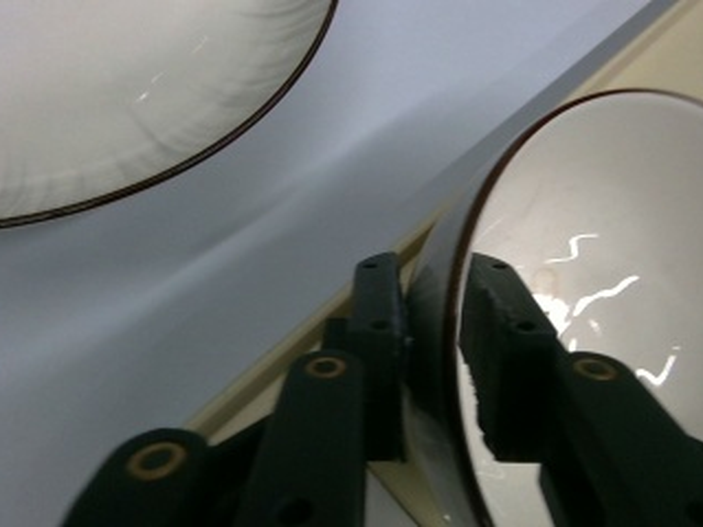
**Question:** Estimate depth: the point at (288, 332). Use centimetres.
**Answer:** I'd estimate 13.4cm.

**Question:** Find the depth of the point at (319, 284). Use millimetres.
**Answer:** Looks like 142mm.

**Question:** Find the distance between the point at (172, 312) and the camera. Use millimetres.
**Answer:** It's 131mm away.

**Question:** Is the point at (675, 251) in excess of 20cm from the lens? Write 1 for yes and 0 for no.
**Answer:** 0

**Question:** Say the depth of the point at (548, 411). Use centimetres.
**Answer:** Around 6.6cm.

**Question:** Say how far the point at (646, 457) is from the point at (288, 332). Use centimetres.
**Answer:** Close to 9.9cm.

